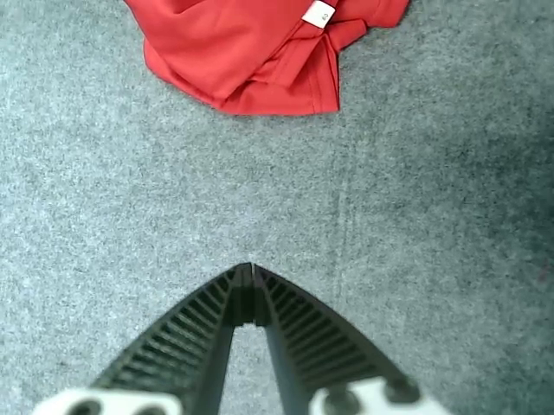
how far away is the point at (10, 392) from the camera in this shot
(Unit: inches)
13.5 inches
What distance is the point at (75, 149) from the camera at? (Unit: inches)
13.4 inches
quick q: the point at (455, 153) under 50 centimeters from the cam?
yep
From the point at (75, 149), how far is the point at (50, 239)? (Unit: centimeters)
8.1 centimeters
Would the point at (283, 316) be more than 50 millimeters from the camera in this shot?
yep
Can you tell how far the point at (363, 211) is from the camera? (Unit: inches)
10.7 inches
